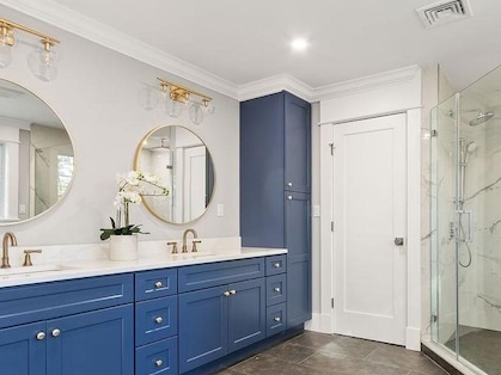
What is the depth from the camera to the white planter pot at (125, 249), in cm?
240.0
